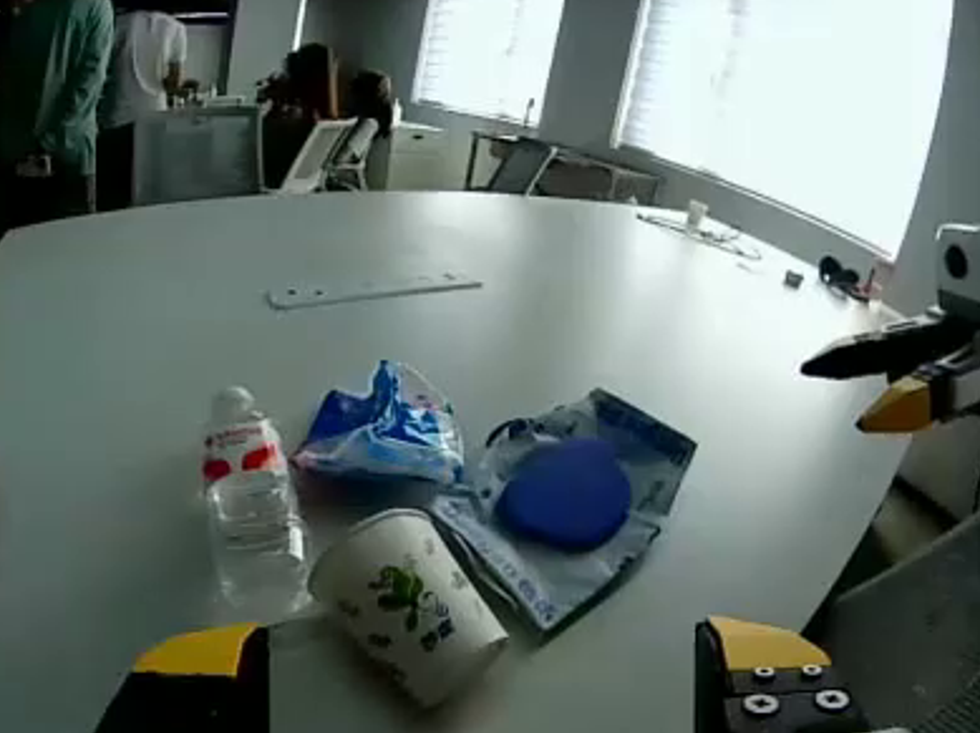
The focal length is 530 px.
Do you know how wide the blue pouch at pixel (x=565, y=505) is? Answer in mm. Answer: Around 83 millimeters across.
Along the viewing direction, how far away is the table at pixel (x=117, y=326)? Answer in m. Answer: It's about 0.474 meters away.
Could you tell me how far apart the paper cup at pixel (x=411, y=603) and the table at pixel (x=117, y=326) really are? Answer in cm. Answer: Best guess: 47.6 centimeters.
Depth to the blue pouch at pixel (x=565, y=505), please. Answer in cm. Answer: Its depth is about 34.3 centimeters.
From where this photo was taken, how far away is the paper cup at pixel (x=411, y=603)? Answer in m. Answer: The depth is 0.219 meters.
